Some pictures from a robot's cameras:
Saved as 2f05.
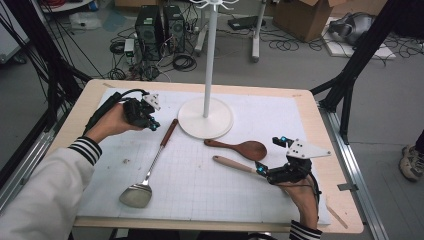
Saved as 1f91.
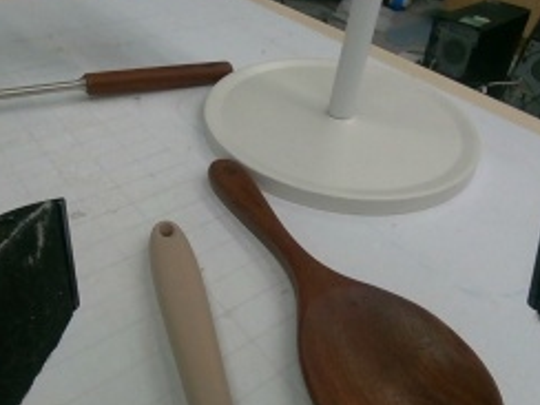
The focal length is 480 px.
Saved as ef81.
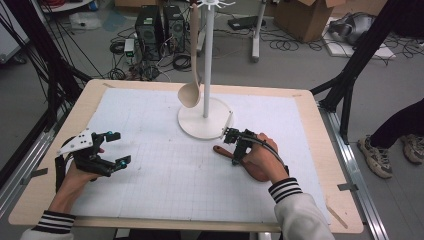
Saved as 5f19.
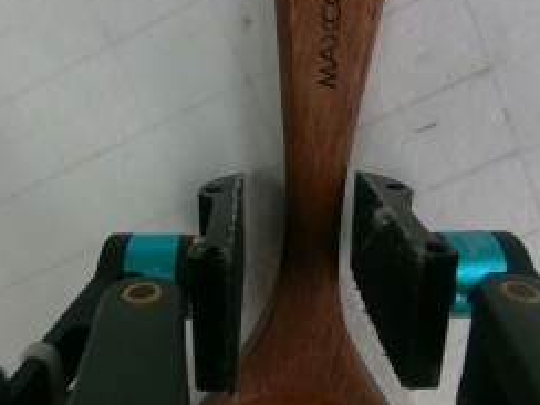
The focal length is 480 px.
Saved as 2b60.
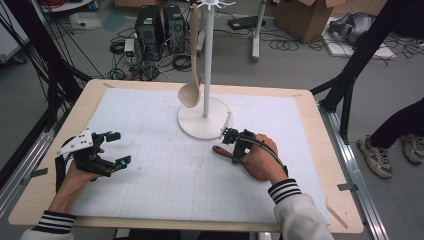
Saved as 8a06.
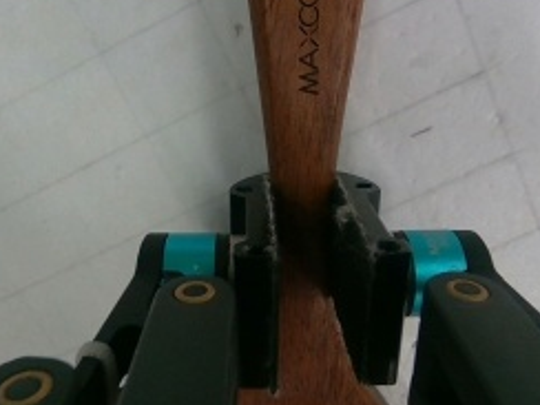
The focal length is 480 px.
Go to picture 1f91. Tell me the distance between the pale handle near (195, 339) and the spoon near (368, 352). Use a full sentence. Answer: The 3D distance between the pale handle near (195, 339) and the spoon near (368, 352) comes to 7.2 cm.
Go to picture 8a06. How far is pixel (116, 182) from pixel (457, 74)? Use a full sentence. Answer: Going straight from pixel (116, 182) to pixel (457, 74) covers 7.9 cm.
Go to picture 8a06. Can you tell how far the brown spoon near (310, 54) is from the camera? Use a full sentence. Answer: The brown spoon near (310, 54) is at a depth of 8.0 cm.
